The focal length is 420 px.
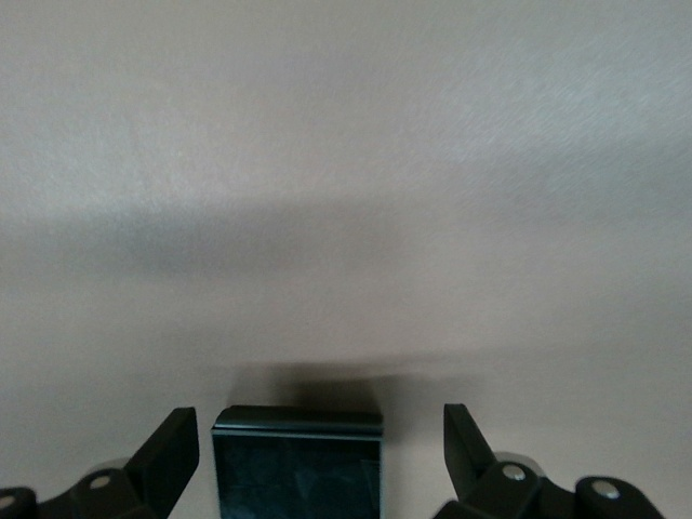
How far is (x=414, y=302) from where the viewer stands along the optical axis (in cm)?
16.9

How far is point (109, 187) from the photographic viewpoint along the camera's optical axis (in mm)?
171

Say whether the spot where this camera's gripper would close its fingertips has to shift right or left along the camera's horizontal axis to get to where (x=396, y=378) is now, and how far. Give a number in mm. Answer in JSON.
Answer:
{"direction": "right", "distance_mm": 31}

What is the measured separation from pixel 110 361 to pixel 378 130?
15.4 cm

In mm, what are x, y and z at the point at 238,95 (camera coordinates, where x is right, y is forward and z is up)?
(-42, 161, 64)

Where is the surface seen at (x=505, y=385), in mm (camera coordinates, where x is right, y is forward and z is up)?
(65, 172, -51)

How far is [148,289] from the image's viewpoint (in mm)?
178

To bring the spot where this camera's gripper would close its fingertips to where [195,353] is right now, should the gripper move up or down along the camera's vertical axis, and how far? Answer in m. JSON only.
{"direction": "up", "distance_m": 0.020}

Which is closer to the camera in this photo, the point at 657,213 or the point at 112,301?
the point at 657,213

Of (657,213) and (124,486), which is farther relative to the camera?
(657,213)

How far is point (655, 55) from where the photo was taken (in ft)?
0.478

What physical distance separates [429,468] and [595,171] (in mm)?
139

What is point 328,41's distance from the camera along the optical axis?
15.4 centimetres

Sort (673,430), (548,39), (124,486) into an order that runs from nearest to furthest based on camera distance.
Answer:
(124,486), (548,39), (673,430)

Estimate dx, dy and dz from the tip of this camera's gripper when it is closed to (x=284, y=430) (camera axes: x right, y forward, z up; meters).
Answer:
(-0.015, 0.006, -0.009)

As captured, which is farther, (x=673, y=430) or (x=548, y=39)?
(x=673, y=430)

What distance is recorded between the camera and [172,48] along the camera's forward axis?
0.523 ft

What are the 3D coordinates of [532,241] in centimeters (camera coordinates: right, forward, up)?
(7.1, 16.0, 0.8)

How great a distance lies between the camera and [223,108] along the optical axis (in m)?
0.162

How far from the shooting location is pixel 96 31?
0.160 m

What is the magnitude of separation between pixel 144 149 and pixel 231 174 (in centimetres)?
3.7

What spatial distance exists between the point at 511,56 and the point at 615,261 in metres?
0.086

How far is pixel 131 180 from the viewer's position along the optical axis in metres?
0.170

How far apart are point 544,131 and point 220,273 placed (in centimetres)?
13.8

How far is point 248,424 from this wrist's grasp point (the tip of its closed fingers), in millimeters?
33

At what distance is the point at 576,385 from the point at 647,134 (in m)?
0.100

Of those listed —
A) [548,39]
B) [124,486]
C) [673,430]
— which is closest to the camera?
[124,486]
